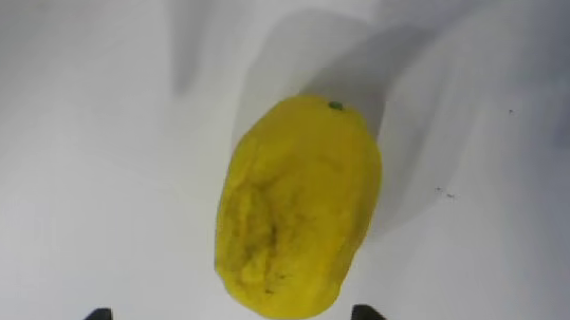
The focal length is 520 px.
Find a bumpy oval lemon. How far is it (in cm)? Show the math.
Location: (300, 190)
Edges: (260, 313), (330, 103)
Span in pixels = sqrt((330 - 260)^2 + (313 - 103)^2) = 221 px
Actual span: about 6.7 cm
Distance from the camera = focal length * actual span / span in pixels = 520 * 6.7 / 221 = 15.8 cm
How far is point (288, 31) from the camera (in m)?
0.171
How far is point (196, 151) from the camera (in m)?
0.189
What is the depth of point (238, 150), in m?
0.164
